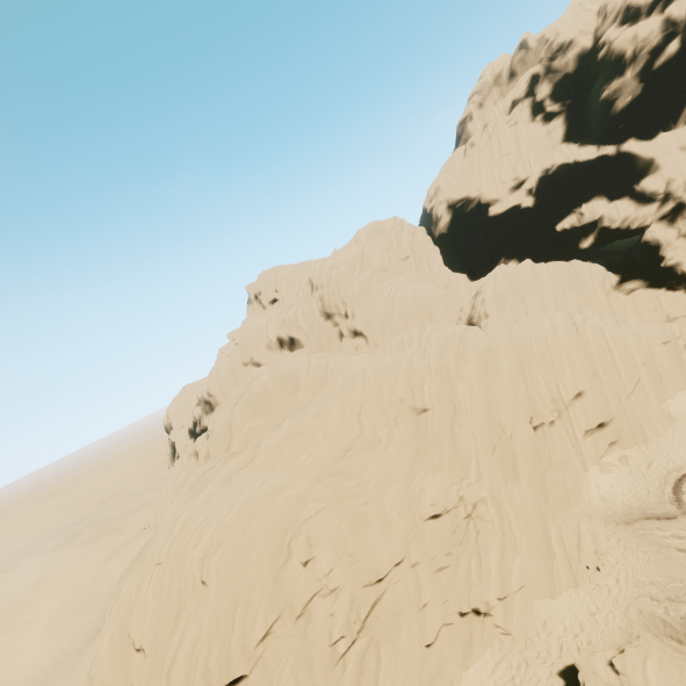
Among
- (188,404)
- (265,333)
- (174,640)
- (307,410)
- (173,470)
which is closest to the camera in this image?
(174,640)

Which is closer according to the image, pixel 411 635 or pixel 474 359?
pixel 411 635

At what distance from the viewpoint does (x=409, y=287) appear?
40.8 metres

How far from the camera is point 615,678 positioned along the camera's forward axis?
44.2ft

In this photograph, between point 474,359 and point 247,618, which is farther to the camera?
point 474,359

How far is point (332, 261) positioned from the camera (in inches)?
1840

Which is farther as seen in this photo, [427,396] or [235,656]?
[427,396]

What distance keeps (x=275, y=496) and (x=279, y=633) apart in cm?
541

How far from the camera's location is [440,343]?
98.6 feet

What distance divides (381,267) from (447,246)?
11949mm

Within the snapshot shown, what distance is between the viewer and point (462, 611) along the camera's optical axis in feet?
58.5

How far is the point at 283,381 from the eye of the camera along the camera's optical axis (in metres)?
28.3

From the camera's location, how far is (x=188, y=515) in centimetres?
1850

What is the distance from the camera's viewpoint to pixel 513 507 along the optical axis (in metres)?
21.4

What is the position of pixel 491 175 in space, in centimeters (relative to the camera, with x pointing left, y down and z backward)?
(-1888, -2119, -4744)

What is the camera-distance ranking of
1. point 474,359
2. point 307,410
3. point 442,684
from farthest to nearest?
point 474,359
point 307,410
point 442,684

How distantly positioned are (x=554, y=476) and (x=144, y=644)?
2413 cm

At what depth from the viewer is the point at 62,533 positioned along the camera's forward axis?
2536 inches

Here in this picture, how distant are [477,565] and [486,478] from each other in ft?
16.2

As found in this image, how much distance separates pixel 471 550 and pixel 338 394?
41.0 feet

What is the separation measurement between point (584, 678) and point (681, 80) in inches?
1857

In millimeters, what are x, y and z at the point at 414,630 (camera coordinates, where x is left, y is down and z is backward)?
(-3382, 13509, -17168)

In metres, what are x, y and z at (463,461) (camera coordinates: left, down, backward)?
(-7.41, 7.27, -22.62)
